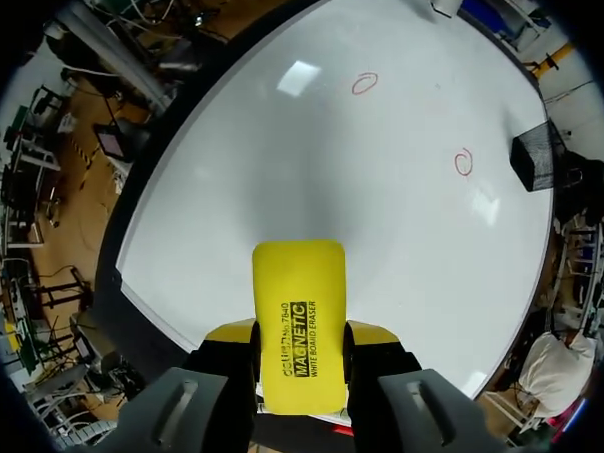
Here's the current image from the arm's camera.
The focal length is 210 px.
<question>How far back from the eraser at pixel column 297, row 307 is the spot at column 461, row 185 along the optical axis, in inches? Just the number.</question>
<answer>3.8</answer>
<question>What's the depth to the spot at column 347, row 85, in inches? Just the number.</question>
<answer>7.8</answer>
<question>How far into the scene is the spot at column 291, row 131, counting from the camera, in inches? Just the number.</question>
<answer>7.7</answer>
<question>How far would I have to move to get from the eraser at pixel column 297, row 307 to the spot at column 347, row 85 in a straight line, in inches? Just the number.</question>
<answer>9.1</answer>
